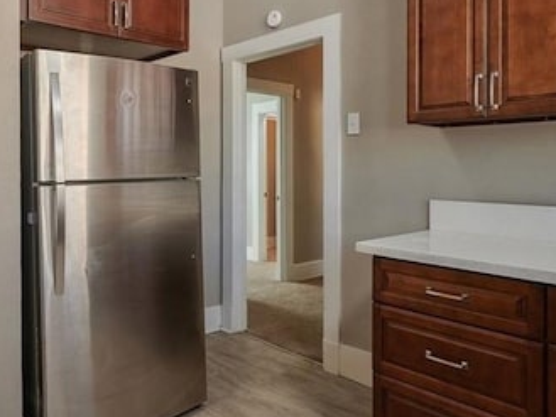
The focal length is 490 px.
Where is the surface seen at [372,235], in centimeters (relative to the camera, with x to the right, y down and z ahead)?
(50, 14, 281)

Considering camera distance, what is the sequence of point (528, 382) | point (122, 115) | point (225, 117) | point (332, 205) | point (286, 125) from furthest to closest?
point (286, 125) → point (225, 117) → point (332, 205) → point (122, 115) → point (528, 382)

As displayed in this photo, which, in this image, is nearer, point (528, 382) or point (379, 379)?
point (528, 382)

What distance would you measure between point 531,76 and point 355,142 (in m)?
1.08

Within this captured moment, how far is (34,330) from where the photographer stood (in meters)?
1.91

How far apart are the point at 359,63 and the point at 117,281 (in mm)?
1776

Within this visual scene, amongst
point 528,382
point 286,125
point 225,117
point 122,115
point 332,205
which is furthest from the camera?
point 286,125

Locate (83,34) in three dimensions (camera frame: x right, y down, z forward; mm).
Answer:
(-997, -892, 2304)

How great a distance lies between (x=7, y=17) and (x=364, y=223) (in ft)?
6.78

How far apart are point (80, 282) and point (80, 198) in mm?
348

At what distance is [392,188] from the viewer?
272 cm

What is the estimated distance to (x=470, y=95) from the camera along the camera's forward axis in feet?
6.72

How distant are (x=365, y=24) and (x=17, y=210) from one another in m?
2.06

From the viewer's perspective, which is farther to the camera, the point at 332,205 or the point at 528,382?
the point at 332,205

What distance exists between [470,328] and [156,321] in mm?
1285

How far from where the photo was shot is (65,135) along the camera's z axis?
6.06ft

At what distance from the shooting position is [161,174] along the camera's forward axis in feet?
7.25

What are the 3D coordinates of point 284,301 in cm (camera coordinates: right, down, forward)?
(3, 84, 465)

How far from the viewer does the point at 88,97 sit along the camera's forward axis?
1.91 m

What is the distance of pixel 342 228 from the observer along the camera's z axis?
293 centimetres

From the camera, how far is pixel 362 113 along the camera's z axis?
2.81 m

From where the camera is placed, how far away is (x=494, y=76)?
1984 mm

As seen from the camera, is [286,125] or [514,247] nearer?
[514,247]
